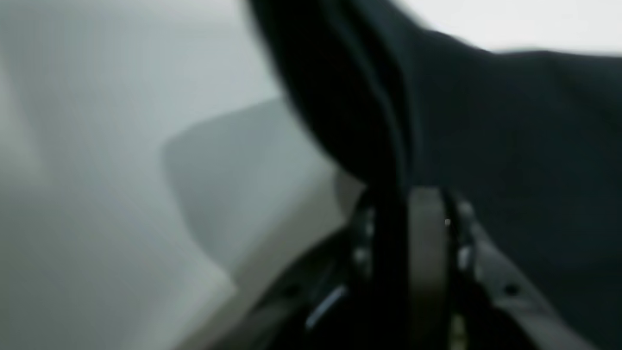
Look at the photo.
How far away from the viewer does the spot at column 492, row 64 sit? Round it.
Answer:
~0.18 m
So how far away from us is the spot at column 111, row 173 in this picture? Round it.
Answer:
~0.21 m
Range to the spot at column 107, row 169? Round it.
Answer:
~0.21 m
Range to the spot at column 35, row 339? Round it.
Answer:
~0.20 m
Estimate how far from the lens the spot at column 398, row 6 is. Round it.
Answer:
~0.21 m
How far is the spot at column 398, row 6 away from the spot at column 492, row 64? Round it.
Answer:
~0.05 m
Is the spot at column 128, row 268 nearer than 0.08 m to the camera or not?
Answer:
Nope
